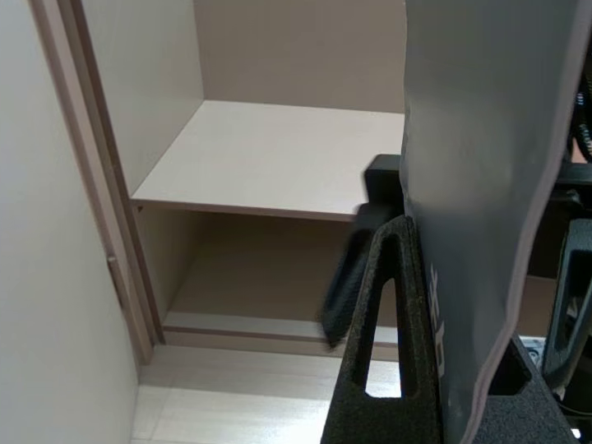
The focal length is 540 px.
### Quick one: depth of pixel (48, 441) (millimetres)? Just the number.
656

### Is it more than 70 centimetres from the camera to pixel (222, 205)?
yes

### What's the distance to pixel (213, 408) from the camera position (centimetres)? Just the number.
114.8

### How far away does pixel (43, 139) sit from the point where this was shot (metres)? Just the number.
0.775

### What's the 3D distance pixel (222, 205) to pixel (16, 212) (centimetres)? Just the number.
43.1

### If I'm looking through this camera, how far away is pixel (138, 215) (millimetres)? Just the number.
1103

